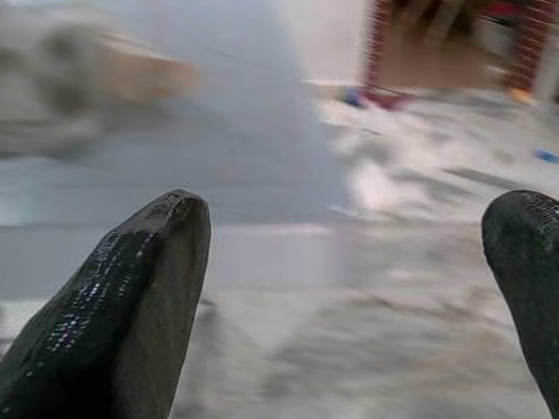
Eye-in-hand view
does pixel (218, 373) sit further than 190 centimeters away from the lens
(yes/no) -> no
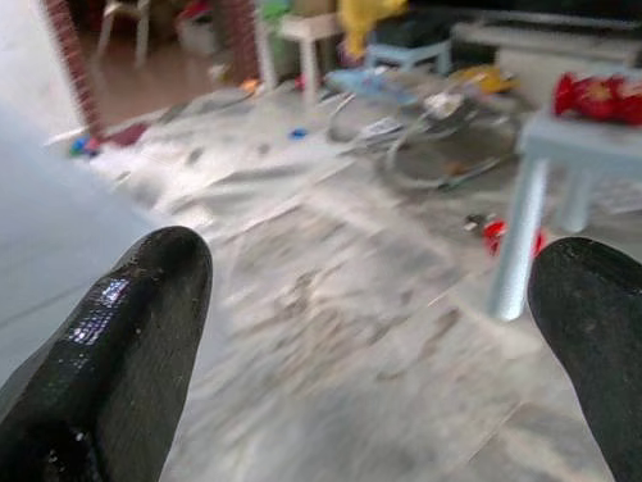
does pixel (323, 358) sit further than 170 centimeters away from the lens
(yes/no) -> no
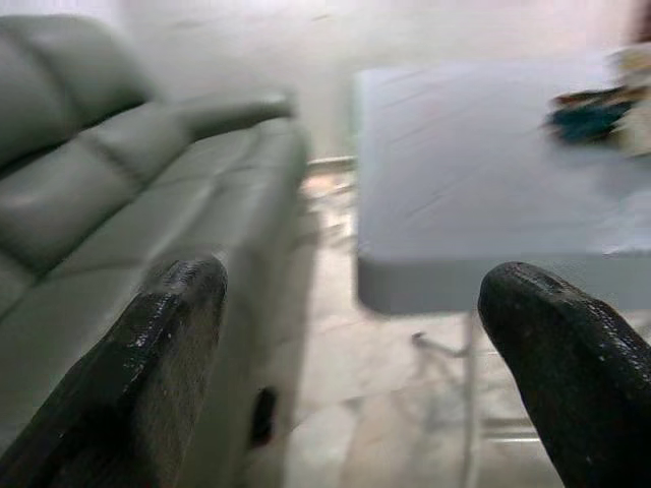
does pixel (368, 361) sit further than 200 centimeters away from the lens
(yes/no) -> no
